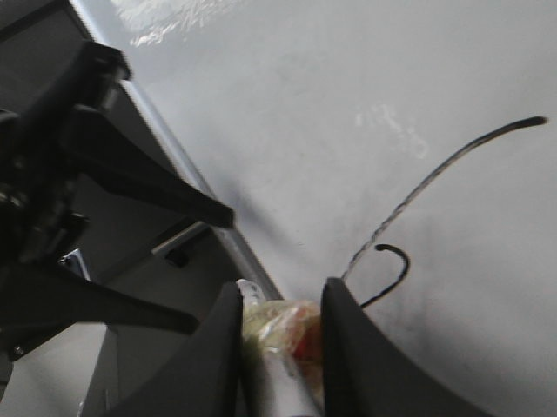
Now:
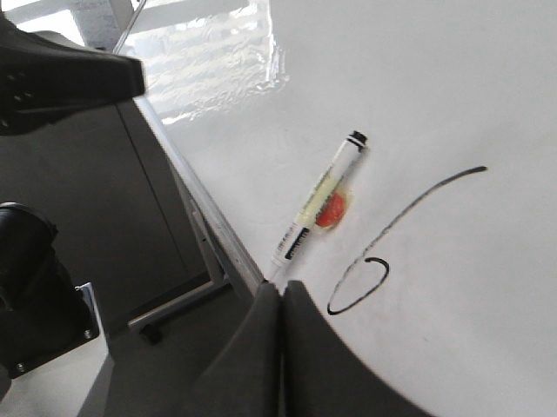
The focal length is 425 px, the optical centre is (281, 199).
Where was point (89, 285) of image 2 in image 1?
[77, 252]
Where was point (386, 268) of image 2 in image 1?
[405, 262]
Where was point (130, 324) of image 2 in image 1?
[153, 252]
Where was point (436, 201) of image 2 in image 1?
[470, 171]
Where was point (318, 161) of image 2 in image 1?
[308, 107]
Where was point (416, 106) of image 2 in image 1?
[438, 23]
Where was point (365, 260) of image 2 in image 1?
[376, 247]
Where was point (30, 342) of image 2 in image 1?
[19, 330]
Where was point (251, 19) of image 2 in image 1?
out of view
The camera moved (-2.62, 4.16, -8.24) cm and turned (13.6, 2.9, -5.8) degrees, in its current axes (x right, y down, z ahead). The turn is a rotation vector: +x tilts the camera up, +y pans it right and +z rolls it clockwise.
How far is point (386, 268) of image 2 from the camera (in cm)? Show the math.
Same point in image 1: (405, 262)
Lens distortion: small
Corrected for the turn = (405, 262) rotated by (-13.6, -2.9, 5.8) degrees = (377, 381)
Parallax in y = 381 - 268 = 113 px
Pixels from centre = 381 - 199 = 182 px
Depth = (focal length * move down - pixels from centre * move ahead) / parallax = (425 * 4.16 - 182 * (-8.24)) / 113 = (1768 - (-1499.68)) / 113 = 3267.68 / 113 = 28.9 cm
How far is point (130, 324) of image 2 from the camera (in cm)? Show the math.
Same point in image 1: (153, 252)
Lens distortion: small
Corrected for the turn = (153, 252) rotated by (-13.6, -2.9, 5.8) degrees = (110, 346)
Parallax in y = 346 - 324 = 22 px
Pixels from centre = 346 - 199 = 147 px
Depth = (focal length * move down - pixels from centre * move ahead) / parallax = (425 * 4.16 - 147 * (-8.24)) / 22 = (1768 - (-1211.28)) / 22 = 2979.28 / 22 = 135.4 cm
